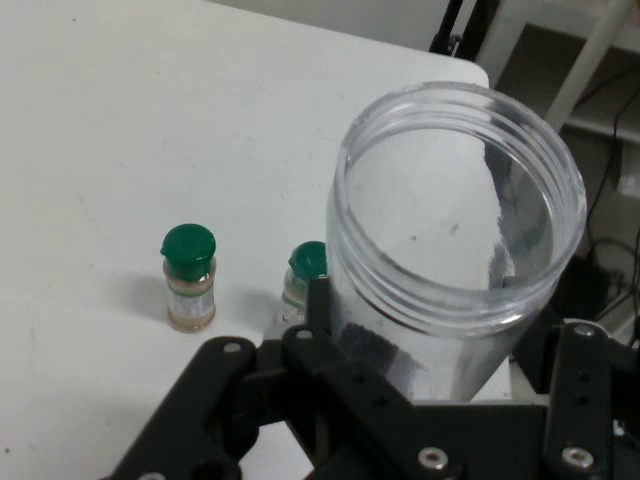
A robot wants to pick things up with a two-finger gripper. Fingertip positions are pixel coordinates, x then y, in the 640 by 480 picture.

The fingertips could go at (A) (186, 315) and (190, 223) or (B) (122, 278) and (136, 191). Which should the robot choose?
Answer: A

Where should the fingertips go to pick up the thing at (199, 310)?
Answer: [[147, 269], [230, 265]]

